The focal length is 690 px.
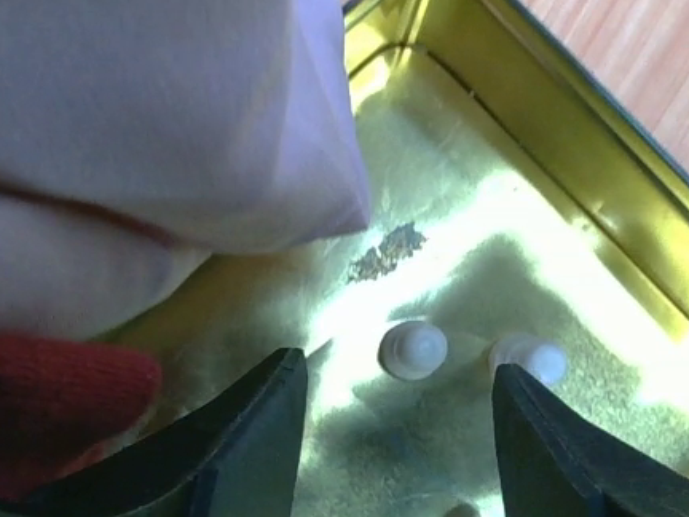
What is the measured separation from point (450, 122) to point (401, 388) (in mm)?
76

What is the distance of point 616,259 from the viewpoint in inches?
7.55

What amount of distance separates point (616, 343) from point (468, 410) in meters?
0.047

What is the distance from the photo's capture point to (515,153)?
0.194 metres

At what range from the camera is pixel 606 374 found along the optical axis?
7.38 inches

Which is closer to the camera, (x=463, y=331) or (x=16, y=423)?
(x=16, y=423)

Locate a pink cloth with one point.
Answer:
[31, 55]

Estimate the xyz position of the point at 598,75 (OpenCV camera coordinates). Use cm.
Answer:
(7.6, -5.5, 20.2)

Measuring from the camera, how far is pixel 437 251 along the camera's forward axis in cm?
19.0

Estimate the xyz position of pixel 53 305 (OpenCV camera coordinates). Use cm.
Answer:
(-3.3, 0.5, 8.0)

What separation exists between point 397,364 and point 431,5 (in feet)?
0.301

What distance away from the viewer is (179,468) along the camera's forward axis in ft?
0.274

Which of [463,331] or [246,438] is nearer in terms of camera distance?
[246,438]

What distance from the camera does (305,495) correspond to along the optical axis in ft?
0.590

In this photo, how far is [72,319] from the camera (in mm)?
86

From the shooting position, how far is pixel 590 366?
7.38 inches

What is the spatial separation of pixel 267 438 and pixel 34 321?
0.041 m
